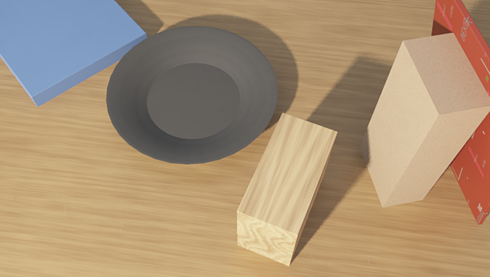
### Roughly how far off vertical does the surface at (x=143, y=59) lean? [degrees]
63

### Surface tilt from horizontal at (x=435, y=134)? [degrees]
90

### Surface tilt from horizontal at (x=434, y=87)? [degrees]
0

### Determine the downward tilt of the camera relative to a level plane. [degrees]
59

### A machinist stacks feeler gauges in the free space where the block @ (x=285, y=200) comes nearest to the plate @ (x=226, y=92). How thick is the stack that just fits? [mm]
19

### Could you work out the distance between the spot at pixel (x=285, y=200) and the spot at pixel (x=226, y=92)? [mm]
161

